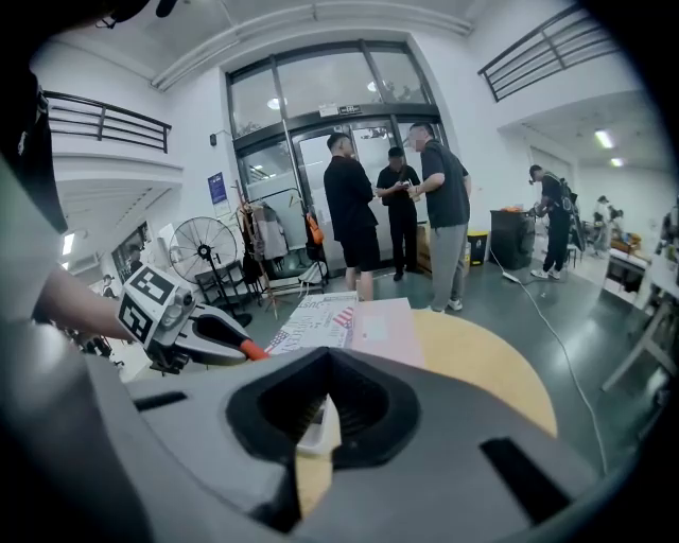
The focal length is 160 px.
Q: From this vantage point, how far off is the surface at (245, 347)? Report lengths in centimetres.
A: Estimated at 21 cm.
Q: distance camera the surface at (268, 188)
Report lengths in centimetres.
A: Maybe 230 cm.
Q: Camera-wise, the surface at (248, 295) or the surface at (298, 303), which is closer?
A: The closer one is the surface at (298, 303).
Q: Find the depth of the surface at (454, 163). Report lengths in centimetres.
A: It's about 88 cm away.
